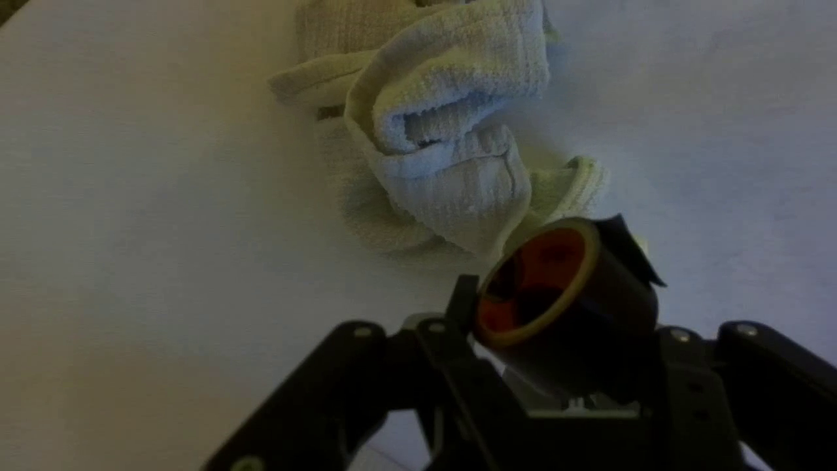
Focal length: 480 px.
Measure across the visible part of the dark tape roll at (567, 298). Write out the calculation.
True span ≈ 5.1 cm
Edges: (502, 261), (647, 339)
Apparent span = √((647 − 502)² + (339 − 261)²) = 165 px
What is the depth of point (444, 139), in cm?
23.9
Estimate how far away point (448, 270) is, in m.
0.31
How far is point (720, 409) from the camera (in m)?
0.09
